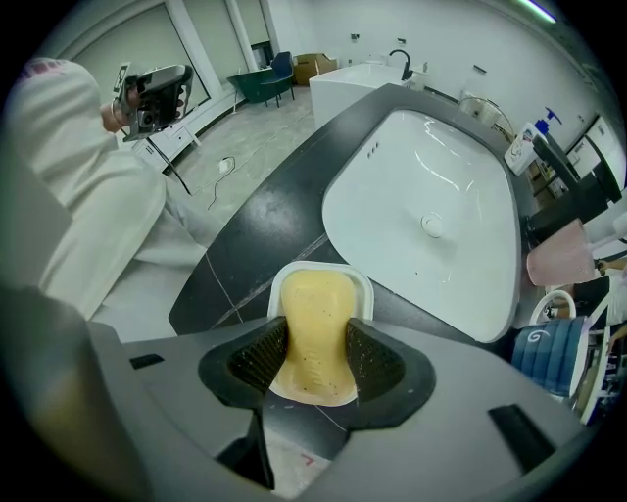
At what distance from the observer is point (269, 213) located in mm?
162

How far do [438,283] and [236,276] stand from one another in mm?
201

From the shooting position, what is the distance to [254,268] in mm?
142

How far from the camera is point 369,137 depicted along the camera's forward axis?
0.633 ft

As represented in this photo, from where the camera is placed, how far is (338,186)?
16.4 cm

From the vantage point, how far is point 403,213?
148 millimetres

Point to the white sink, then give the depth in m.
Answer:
[432,216], 0.145 m

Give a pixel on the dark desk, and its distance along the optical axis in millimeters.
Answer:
(250, 244), 152 millimeters

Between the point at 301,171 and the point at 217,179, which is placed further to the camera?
the point at 217,179

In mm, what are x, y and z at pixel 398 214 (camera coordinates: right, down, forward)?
(90, -34, 148)

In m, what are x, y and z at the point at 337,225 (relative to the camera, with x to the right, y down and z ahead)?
(0.022, -0.021, 0.147)

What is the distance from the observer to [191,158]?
184.0 cm

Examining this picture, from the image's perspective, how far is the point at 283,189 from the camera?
0.172 meters

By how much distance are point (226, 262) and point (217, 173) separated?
204.8 centimetres

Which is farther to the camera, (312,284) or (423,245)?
(423,245)

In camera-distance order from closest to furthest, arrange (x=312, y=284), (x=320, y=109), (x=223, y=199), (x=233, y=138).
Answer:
(x=312, y=284)
(x=320, y=109)
(x=223, y=199)
(x=233, y=138)

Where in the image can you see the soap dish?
(277,290)

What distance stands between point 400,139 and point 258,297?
0.974 feet

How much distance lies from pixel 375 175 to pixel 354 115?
0.570ft

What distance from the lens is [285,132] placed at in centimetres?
166.2
